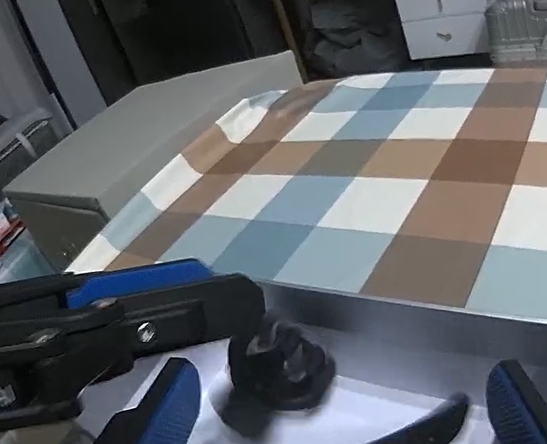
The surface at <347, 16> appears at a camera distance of 1831 mm.
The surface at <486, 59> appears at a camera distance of 1476 mm.
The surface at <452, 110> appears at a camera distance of 407 mm.
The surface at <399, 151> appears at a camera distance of 379 mm.
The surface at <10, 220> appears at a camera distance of 1001 mm.
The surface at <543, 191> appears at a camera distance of 266 mm.
